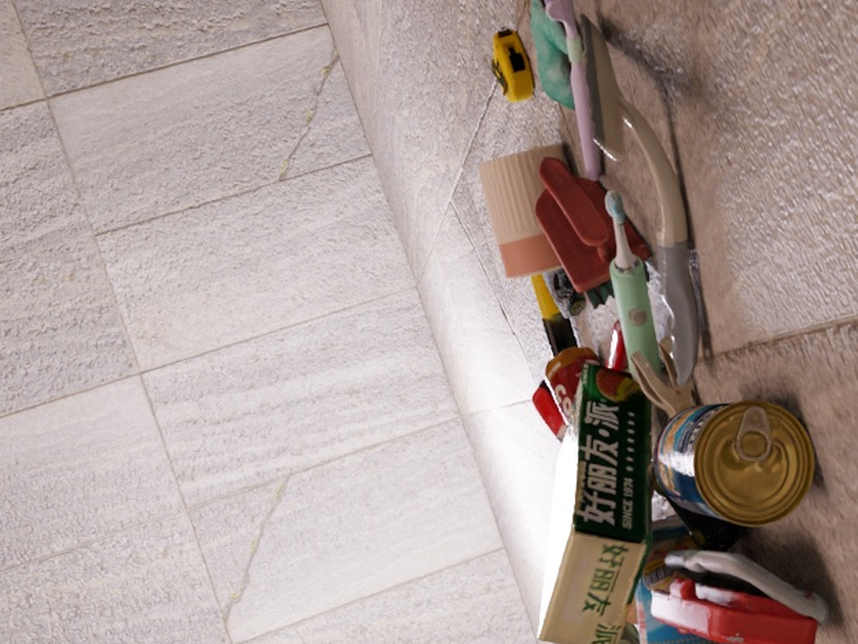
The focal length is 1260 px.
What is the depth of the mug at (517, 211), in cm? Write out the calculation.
Edges: (520, 152), (520, 277)
Physical size parallel to the image plane: about 11.4 cm
Size in the image = 277 - 152 = 125 px
Depth = focal length * physical size / size in the image = 1260 * 11.4 / 125 = 114.9 cm
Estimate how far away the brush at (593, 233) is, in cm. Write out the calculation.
Edges: (545, 157), (601, 302)
Physical size parallel to the image plane: about 12.3 cm
Size in the image = sqrt((601 - 545)^2 + (302 - 157)^2) = 155 px
Depth = focal length * physical size / size in the image = 1260 * 12.3 / 155 = 100.0 cm
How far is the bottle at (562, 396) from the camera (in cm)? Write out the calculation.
Edges: (533, 403), (625, 357)
Physical size parallel to the image plane: about 10.0 cm
Size in the image = sqrt((625 - 533)^2 + (403 - 357)^2) = 103 px
Depth = focal length * physical size / size in the image = 1260 * 10.0 / 103 = 122.3 cm
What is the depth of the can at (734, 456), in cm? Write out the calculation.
Edges: (653, 463), (815, 463)
Physical size parallel to the image plane: about 10.3 cm
Size in the image = 815 - 653 = 162 px
Depth = focal length * physical size / size in the image = 1260 * 10.3 / 162 = 80.1 cm
